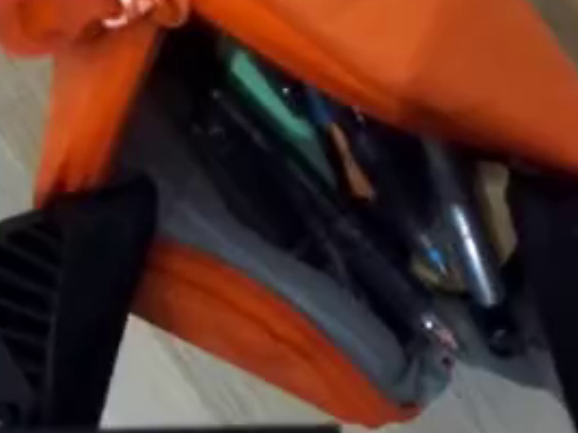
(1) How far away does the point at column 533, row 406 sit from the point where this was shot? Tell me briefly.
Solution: Its depth is about 0.283 m.
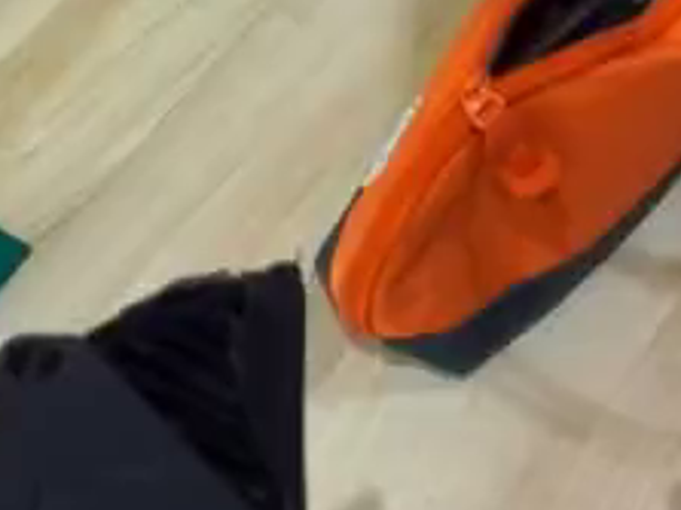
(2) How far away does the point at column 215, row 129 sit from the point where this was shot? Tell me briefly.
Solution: Its depth is about 0.492 m.
